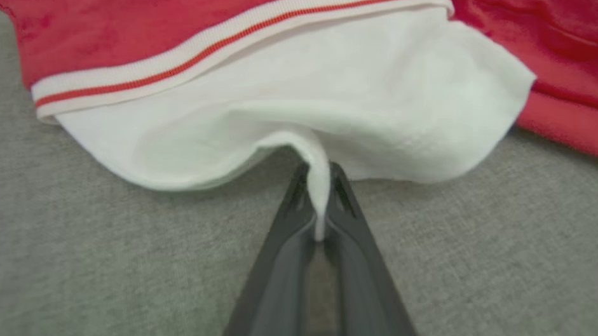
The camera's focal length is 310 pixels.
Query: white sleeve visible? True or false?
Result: True.
